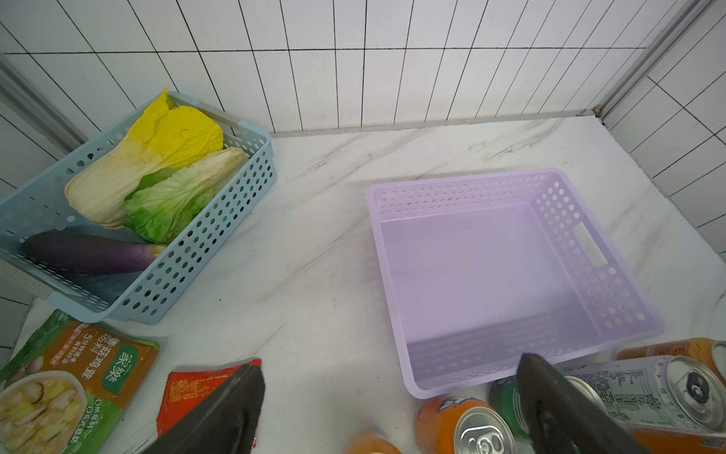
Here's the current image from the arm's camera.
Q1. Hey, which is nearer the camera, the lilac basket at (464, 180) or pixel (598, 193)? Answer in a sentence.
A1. It looks like the lilac basket at (464, 180) is nearer.

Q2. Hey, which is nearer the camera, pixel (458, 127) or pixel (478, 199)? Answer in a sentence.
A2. It looks like pixel (478, 199) is nearer.

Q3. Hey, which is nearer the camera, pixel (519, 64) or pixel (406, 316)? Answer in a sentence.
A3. It looks like pixel (406, 316) is nearer.

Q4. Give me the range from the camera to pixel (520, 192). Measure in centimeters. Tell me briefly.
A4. 44.9 centimeters or so.

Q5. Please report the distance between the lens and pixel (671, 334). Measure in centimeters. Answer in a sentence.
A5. I'd estimate 39.1 centimeters.

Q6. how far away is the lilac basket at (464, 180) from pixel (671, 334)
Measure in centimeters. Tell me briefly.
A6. About 38.9 centimeters apart.

